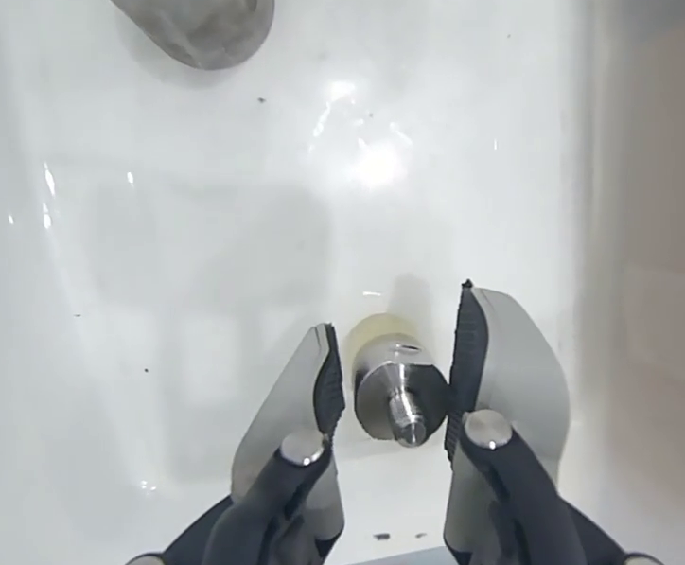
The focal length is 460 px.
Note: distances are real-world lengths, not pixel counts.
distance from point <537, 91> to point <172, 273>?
Approx. 5.0 inches.
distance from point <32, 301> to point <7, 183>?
Approx. 1.4 inches.
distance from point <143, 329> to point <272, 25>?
Approx. 3.9 inches.
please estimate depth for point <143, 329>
Approx. 6.0 inches.
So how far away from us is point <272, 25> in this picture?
Approx. 5.5 inches.
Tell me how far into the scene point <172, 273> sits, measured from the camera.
Approx. 5.9 inches.
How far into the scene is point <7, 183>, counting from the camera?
Approx. 5.7 inches.
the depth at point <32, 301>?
Approx. 5.9 inches.
